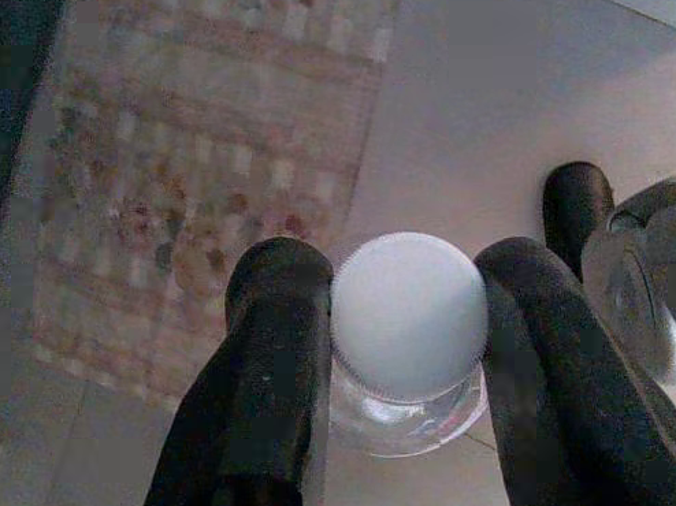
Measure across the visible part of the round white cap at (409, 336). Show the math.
Real size ≈ 2.7 cm
Endpoints: (409, 233), (409, 401)
Apparent size = 401 - 233 = 168 px
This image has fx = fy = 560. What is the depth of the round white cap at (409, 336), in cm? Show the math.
Distance = focal length * real size / apparent size = 560 * 2.7 / 168 = 9.0 cm
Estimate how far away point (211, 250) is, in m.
0.701
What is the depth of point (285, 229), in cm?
67.7
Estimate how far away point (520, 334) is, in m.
0.075
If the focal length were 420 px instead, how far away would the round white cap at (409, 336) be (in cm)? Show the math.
Distance = focal length * real size / apparent size = 420 * 2.7 / 168 = 6.8 cm
